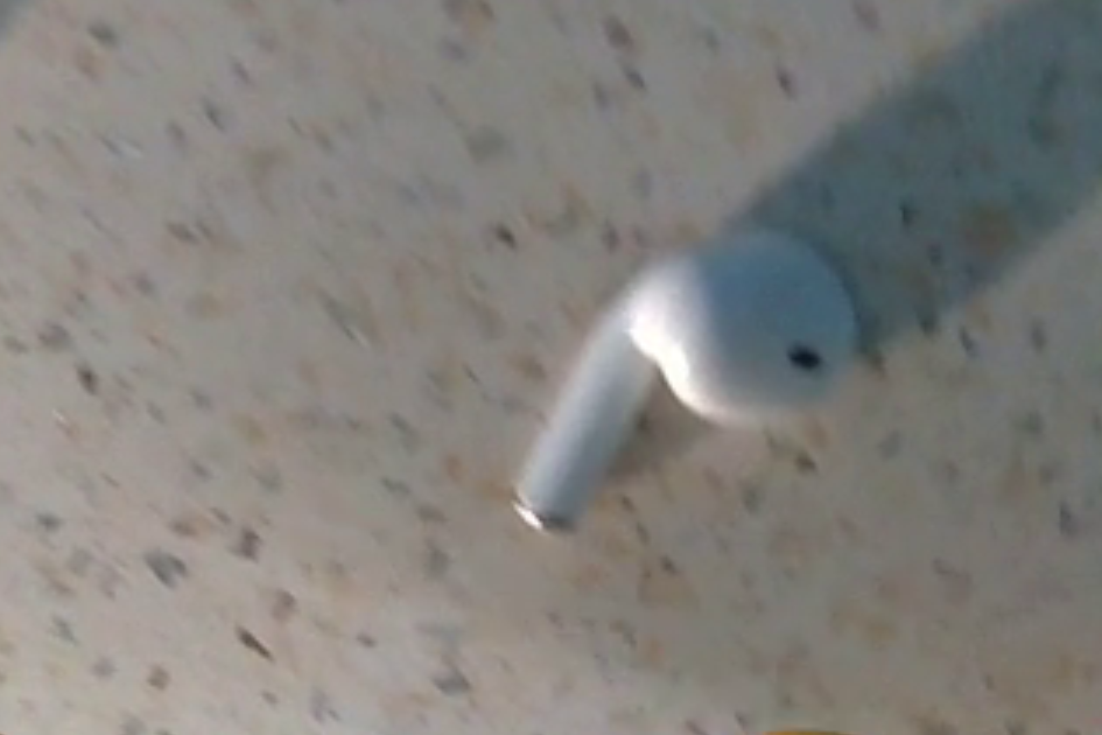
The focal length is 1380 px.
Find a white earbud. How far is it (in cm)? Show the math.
Position in the image: (743, 320)
Endpoints: (541, 432), (841, 280)
Apparent size = sqrt((841 - 541)^2 + (432 - 280)^2) = 336 px
Actual size: about 2.8 cm
Depth = focal length * actual size / apparent size = 1380 * 2.8 / 336 = 11.5 cm
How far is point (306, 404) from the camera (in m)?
0.134
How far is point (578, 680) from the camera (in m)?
0.125
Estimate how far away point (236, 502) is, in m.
0.137
